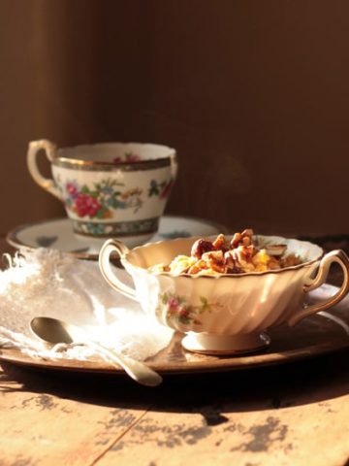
[INFO] distance camera to the granola in bowl: 89.9 centimetres
[INFO] line length the spoon handle at (130, 366) to the surface at (246, 329): 8.2 centimetres
[INFO] the silver spoon z-depth: 90.5 centimetres
[INFO] the porcelain saucer distance from lens: 118.7 centimetres
